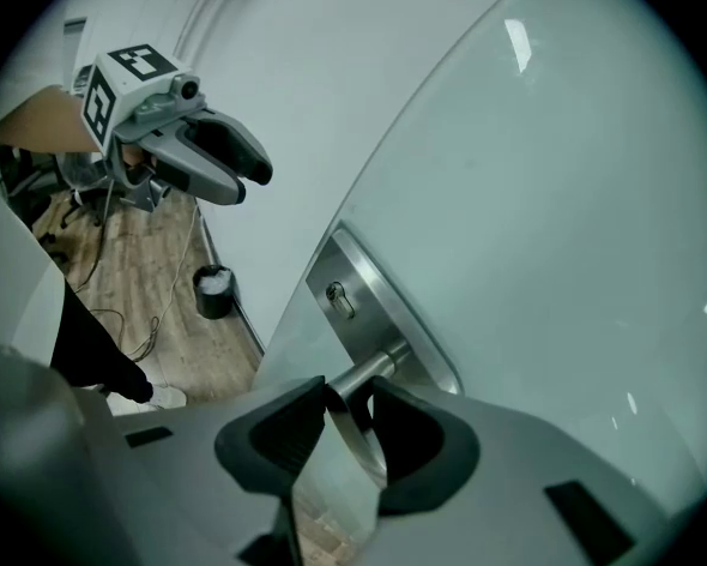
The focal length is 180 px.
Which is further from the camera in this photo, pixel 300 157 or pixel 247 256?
pixel 247 256

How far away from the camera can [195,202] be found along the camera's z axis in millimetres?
1264

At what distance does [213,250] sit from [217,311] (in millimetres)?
476

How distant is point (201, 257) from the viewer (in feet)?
3.458

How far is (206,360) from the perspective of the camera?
731 mm

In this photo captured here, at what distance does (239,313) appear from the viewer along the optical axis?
0.946 metres

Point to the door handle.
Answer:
[369, 369]

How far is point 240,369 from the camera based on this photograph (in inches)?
31.22

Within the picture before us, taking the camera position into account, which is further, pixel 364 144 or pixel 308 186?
pixel 308 186

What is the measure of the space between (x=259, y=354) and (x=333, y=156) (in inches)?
37.32

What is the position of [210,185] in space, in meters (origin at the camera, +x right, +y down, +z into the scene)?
(-0.109, -0.075, 0.107)

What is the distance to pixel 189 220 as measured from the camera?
1160 millimetres

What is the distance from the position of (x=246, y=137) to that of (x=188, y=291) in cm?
116.5

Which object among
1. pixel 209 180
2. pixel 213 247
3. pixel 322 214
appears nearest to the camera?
pixel 209 180

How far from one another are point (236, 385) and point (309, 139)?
3.467 ft

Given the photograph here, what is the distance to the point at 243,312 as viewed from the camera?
2.965 feet

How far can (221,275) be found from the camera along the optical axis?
0.847 metres

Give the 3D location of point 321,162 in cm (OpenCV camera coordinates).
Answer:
(-7.4, -28.5, 38.0)
